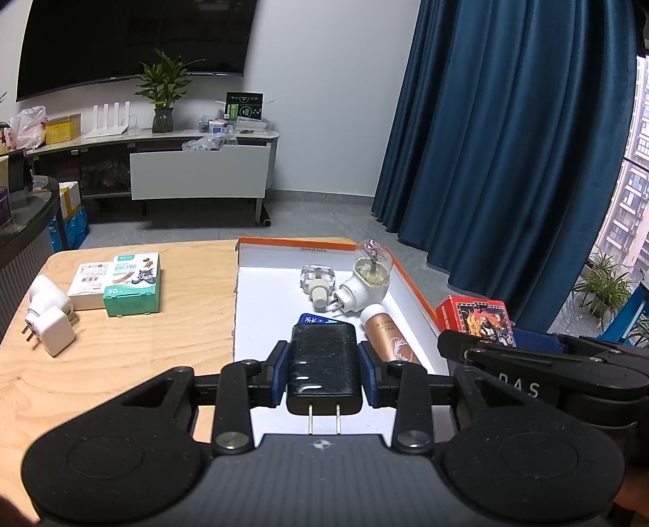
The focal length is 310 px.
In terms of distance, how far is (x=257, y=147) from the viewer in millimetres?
1217

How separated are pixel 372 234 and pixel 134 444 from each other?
65.77 inches

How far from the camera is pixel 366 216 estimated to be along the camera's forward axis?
191.6 centimetres

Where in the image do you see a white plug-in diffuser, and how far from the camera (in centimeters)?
[368,277], 37.8 centimeters

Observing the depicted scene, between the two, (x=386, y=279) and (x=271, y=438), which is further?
(x=386, y=279)

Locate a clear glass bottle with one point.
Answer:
(317, 281)

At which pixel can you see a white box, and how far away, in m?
(90, 281), 0.318 m

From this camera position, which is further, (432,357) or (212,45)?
(212,45)

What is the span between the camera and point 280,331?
0.351m

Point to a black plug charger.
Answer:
(324, 360)

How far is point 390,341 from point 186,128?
164.2cm

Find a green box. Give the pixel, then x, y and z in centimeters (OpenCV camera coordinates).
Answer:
[131, 285], at (-23.5, 2.5, 32.2)

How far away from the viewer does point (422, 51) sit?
1364 millimetres

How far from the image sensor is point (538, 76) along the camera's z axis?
79.1 centimetres

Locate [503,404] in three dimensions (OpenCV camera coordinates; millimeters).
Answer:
(54, 42, 74)

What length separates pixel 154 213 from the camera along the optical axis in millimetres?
1443

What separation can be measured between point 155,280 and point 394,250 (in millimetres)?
1341

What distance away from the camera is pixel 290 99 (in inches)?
61.22

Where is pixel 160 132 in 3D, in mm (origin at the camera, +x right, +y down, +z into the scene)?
(-777, -631, 1219)

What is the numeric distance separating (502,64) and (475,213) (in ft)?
2.292

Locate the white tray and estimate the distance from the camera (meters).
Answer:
[259,327], 0.351 meters

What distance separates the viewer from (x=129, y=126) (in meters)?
1.289

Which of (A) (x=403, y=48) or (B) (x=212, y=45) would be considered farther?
(A) (x=403, y=48)
